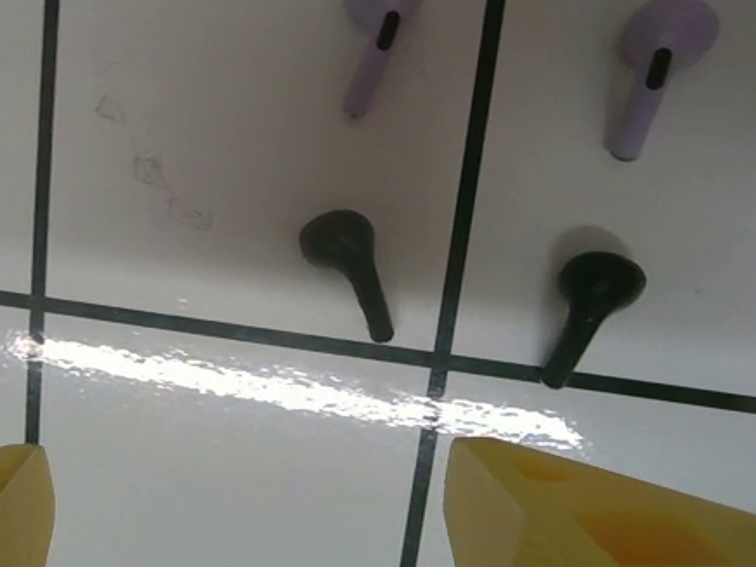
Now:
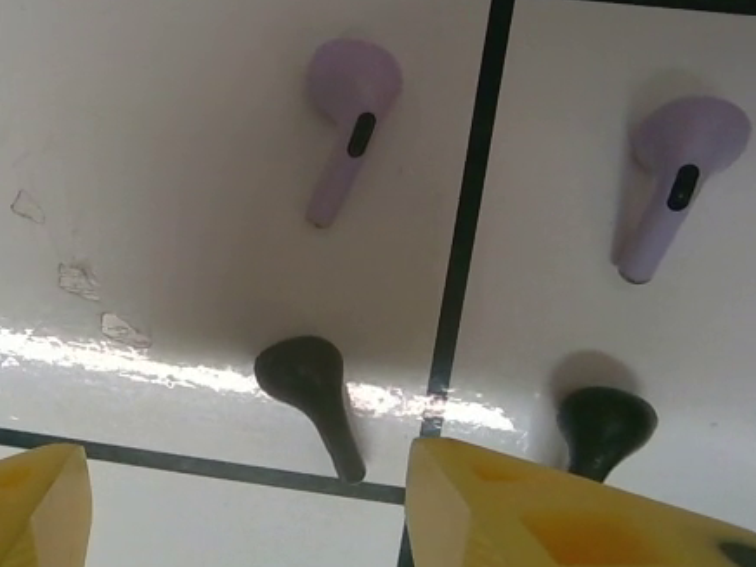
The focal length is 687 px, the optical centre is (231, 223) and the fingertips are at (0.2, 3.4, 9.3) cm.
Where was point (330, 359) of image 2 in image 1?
[364, 229]
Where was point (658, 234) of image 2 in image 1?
[641, 118]
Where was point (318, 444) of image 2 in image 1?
[354, 305]
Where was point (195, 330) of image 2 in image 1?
[248, 212]
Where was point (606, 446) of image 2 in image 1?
[597, 302]
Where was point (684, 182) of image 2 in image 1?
[658, 63]
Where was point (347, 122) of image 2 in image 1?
[377, 22]
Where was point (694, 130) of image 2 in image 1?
[668, 24]
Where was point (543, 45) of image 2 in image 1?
out of view
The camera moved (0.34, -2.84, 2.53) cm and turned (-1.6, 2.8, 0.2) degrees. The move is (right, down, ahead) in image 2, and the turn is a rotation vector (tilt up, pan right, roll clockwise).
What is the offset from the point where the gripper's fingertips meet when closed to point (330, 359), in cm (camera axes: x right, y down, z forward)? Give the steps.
Match in image 1: (364, 229)
Lens distortion: small
Corrected for the turn = (364, 229) rotated by (1.6, -2.8, -0.2) degrees = (329, 209)
Disparity in y = 209 - 359 = -150 px
Pixels from centre = 209 - 223 = -14 px
Depth = (focal length * move down - pixels from centre * move ahead) / disparity = (687 * (-2.84) - (-14) * 2.53) / (-150) = (-1951.08 - (-35.42)) / (-150) = -1915.66 / (-150) = 12.8 cm
Right of the camera = (x - centre x) * depth / focal length = (330 - 231) * 12.8 / 687 = 1.8 cm
Down from the camera = (y - centre y) * depth / focal length = (359 - 223) * 12.8 / 687 = 2.5 cm
From the fingertips = (right, down, depth) - fingertips = (1.8, 2.5, 12.8) - (0.2, 3.4, 9.3) = (1.6, -0.9, 3.5) cm
Is that point where the fingertips would close? no
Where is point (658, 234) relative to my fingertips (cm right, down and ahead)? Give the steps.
Match in image 1: (641, 118)
Lens distortion: small
Corrected for the turn = (641, 118) rotated by (1.6, -2.8, -0.2) degrees = (598, 100)
Disparity in y = 100 - 234 = -134 px
Pixels from centre = 100 - 223 = -123 px
Depth = (focal length * move down - pixels from centre * move ahead) / disparity = (687 * (-2.84) - (-123) * 2.53) / (-134) = (-1951.08 - (-311.19)) / (-134) = -1639.89 / (-134) = 12.2 cm
Right of the camera = (x - centre x) * depth / focal length = (658 - 231) * 12.2 / 687 = 7.6 cm
Down from the camera = (y - centre y) * depth / focal length = (234 - 223) * 12.2 / 687 = 0.2 cm
From the fingertips = (right, down, depth) - fingertips = (7.6, 0.2, 12.2) - (0.2, 3.4, 9.3) = (7.4, -3.2, 2.9) cm
Is that point where the fingertips would close? no
